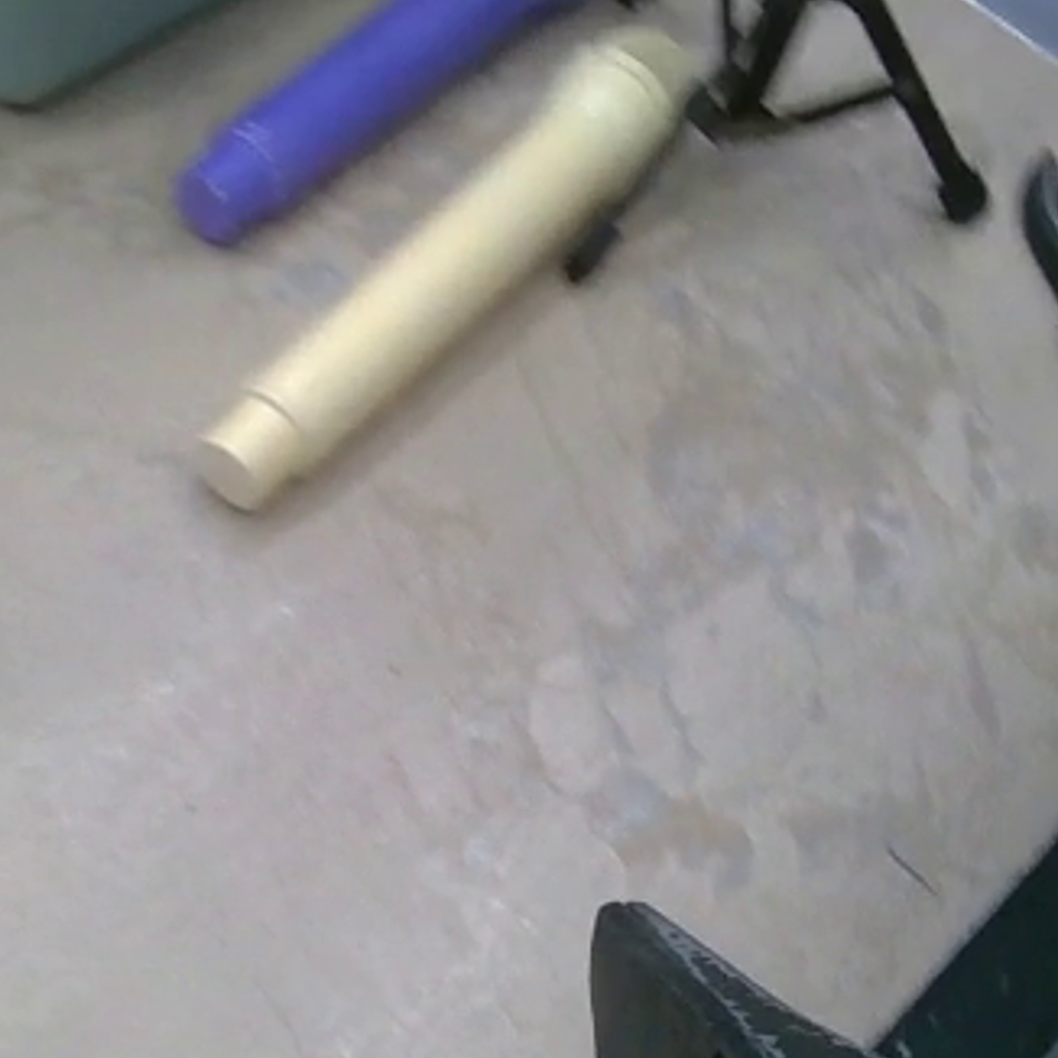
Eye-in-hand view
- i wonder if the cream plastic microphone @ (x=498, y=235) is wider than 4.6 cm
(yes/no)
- No.
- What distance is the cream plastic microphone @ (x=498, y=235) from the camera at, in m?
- 0.437 m.
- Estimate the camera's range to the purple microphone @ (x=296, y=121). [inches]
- 17.8 in.
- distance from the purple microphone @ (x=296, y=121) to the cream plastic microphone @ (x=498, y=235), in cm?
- 7.7 cm.
